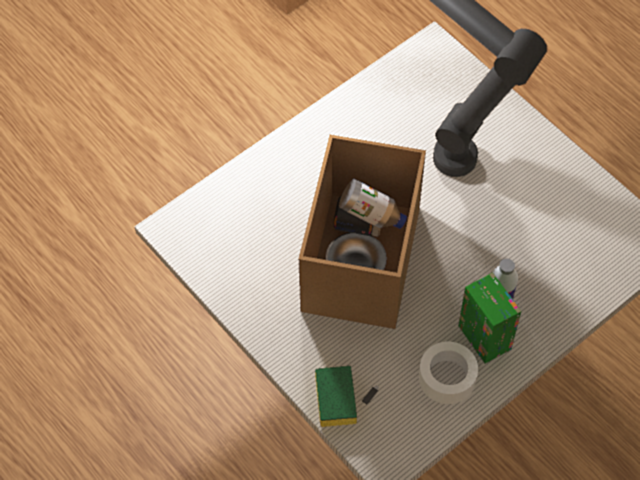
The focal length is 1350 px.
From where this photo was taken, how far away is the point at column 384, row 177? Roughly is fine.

approx. 282 cm

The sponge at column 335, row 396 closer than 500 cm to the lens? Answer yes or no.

yes

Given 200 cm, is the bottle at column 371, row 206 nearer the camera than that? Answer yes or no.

no

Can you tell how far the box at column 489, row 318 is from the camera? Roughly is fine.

approx. 258 cm

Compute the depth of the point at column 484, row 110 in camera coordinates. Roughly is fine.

approx. 273 cm

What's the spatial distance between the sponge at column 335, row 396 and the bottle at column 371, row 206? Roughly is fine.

approx. 39 cm

